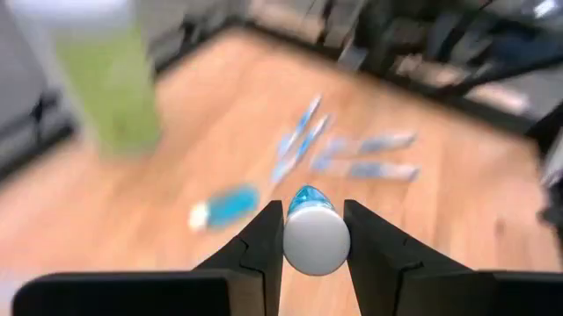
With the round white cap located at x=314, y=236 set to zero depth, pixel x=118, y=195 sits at 27.9cm.
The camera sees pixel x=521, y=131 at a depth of 57.7cm.
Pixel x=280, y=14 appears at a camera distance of 74.4cm.
